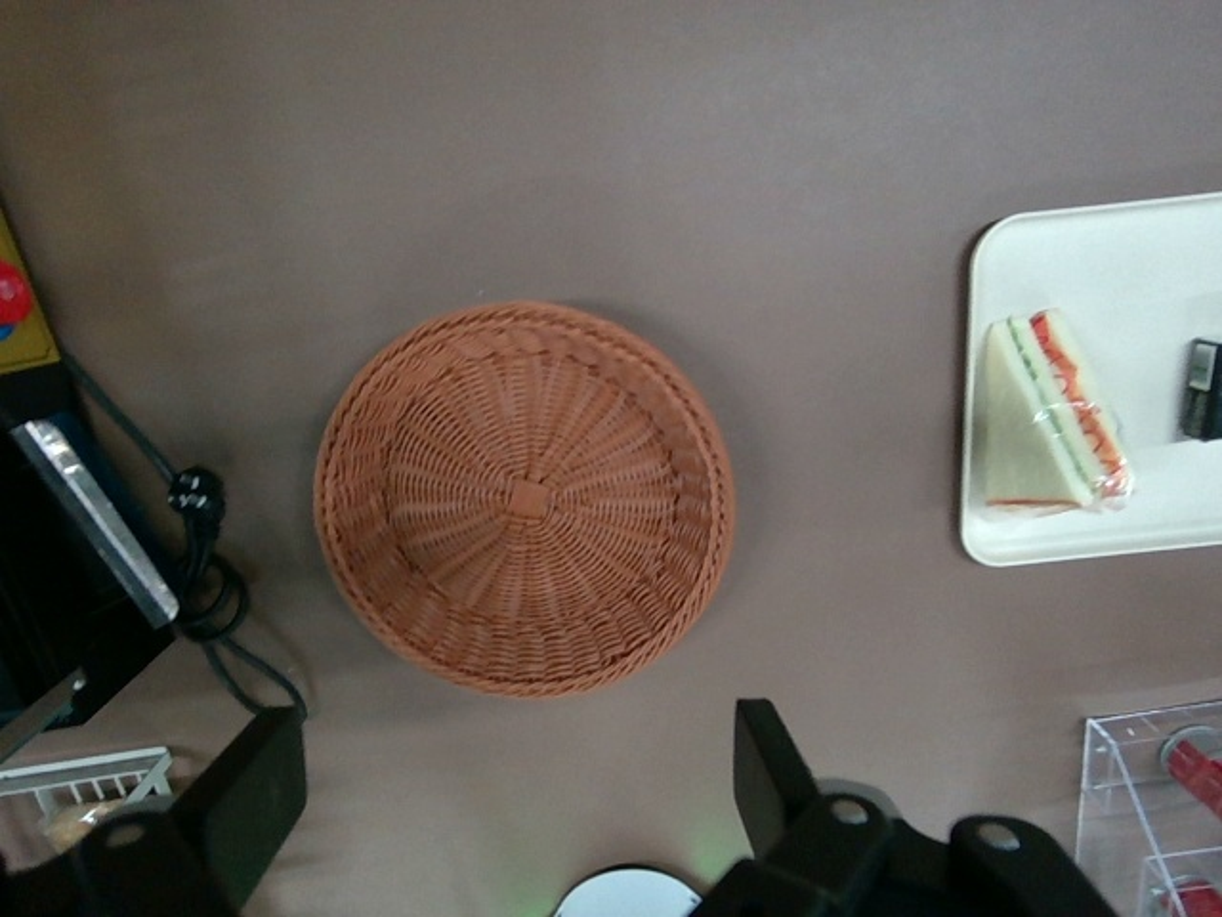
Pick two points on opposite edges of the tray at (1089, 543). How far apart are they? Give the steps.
Real span ~ 26.8 cm
Edges: (1090, 207), (1090, 556)
Apparent span = 556 - 207 = 349 px
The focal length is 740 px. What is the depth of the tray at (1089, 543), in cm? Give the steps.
Distance from the camera = focal length * real span / apparent span = 740 * 26.8 / 349 = 56.8 cm
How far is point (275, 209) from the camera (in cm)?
50.7
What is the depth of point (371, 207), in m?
0.51
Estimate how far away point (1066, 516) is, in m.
0.58
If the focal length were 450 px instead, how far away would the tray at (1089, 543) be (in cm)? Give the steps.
Distance from the camera = focal length * real span / apparent span = 450 * 26.8 / 349 = 34.6 cm
